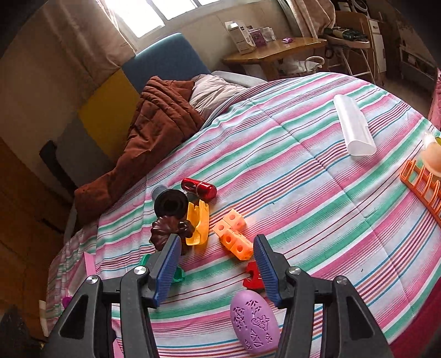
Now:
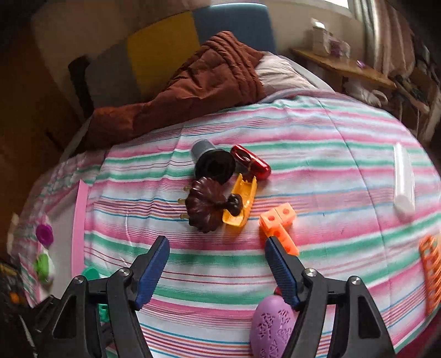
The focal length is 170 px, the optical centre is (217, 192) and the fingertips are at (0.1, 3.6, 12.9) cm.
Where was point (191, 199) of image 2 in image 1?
[155, 237]
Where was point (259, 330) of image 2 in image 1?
[236, 323]
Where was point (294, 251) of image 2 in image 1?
[246, 248]
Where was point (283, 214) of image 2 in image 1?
[231, 220]
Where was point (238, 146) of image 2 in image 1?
[185, 179]
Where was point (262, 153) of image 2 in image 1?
[208, 175]
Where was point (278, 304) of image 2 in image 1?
[246, 297]
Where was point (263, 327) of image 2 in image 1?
[237, 319]
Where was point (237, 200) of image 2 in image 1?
[185, 225]
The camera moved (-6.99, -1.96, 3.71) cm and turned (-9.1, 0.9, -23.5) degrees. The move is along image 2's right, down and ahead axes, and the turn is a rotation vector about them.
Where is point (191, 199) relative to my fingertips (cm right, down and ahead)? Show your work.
Same point in image 1: (155, 237)
Lens distortion: too large to triangulate
Depth ~ 17.5 cm
Right of the camera = (x - centre x) * depth / focal length = (191 - 217) * 17.5 / 170 = -2.7 cm
Down from the camera = (y - centre y) * depth / focal length = (199 - 192) * 17.5 / 170 = 0.7 cm
Offset = (right, down, depth) - fingertips = (-2.7, 0.7, 17.5) - (0.1, 3.6, 12.9) = (-2.8, -2.9, 4.6) cm
Would the fingertips close on that exact spot? no
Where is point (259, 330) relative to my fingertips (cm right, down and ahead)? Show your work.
Same point in image 1: (236, 323)
Lens distortion: too large to triangulate
Depth ~ 11.1 cm
Right of the camera ~ 3.8 cm
Down from the camera ~ 12.4 cm
Offset = (right, down, depth) - fingertips = (3.8, 12.4, 11.1) - (0.1, 3.6, 12.9) = (3.7, 8.8, -1.8) cm
Would the fingertips close on that exact spot? no
